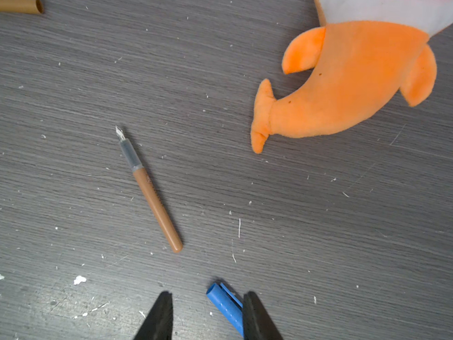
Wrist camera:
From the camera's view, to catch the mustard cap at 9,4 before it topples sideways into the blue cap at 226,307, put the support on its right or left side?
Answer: right
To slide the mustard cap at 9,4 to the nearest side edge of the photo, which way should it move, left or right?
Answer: left
